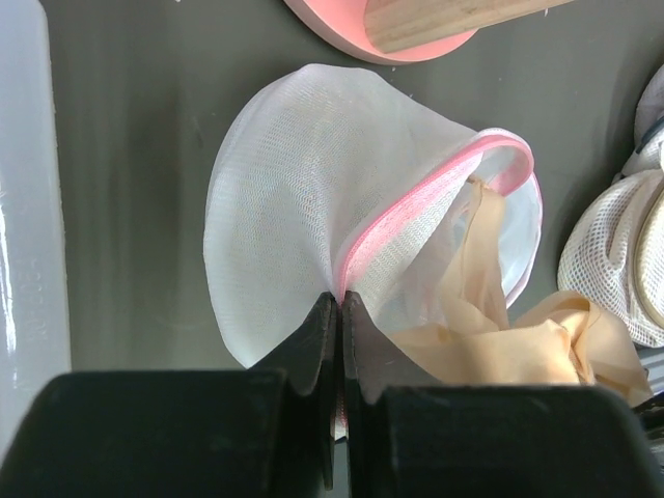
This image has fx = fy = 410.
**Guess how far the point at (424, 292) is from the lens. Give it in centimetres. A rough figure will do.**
19 centimetres

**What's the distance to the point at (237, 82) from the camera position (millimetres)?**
208 millimetres

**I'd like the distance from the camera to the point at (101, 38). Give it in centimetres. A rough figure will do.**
18 centimetres

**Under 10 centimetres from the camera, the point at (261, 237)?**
no

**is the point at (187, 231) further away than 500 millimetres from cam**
no

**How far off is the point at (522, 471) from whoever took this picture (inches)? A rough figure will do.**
1 inch

